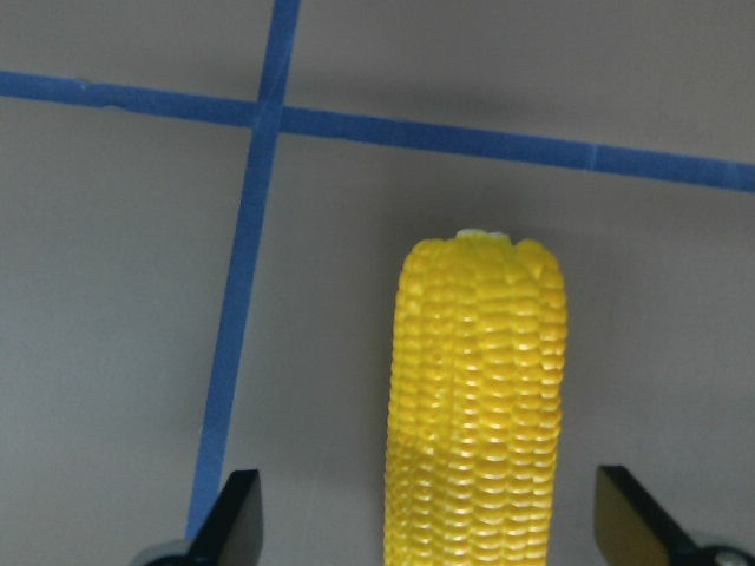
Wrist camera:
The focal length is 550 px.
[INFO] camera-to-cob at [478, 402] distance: 14.3 cm
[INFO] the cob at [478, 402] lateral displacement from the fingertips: Right 1.3 cm
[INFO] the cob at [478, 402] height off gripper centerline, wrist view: Up 2.8 cm
